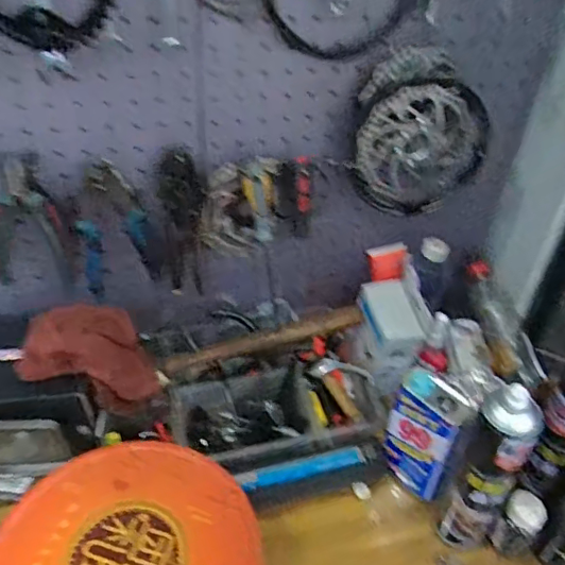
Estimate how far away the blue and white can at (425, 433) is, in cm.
76.0
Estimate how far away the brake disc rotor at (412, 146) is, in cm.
77.3
